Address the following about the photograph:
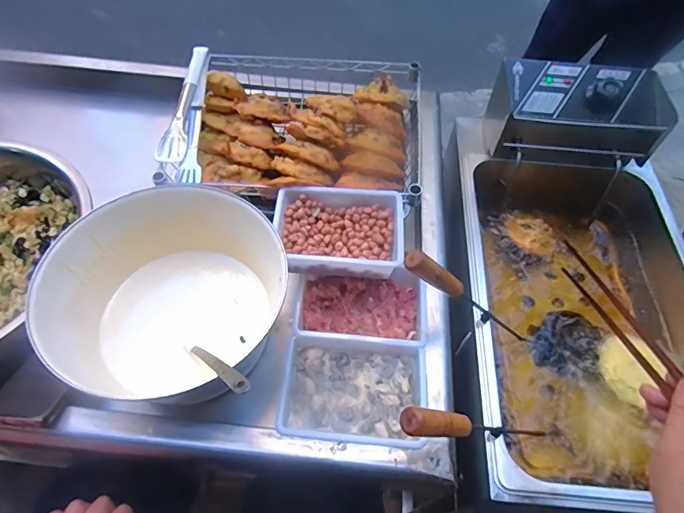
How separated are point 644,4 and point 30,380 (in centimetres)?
156.1

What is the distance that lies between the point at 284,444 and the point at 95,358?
9.76 inches

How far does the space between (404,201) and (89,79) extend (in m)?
0.721

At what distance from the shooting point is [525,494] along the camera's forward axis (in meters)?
0.479

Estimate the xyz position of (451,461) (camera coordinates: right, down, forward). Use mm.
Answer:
(123, 230, 495)

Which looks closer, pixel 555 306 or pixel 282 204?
pixel 282 204

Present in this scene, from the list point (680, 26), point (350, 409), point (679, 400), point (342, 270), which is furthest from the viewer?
point (680, 26)

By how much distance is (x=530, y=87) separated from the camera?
0.719m

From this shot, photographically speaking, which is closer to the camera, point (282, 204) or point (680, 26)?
point (282, 204)

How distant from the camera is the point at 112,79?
925 mm

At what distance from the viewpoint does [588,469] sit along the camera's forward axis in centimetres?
56.3

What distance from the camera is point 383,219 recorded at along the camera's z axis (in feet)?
2.070

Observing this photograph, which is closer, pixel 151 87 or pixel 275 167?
pixel 275 167

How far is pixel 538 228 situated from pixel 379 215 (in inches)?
12.34

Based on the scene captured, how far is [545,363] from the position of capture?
643mm

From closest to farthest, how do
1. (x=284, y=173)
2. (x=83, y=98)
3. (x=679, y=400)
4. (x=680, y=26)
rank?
(x=679, y=400), (x=284, y=173), (x=83, y=98), (x=680, y=26)

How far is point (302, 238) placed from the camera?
0.615 meters

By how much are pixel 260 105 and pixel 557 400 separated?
2.101ft

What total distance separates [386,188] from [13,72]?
2.509 feet

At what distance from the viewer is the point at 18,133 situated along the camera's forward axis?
0.894 m

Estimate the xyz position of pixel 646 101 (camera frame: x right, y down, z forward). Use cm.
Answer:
(48.8, -24.9, 70.4)

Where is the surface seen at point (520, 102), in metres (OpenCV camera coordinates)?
(0.289, -0.249, 0.712)

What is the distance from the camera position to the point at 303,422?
1.718ft
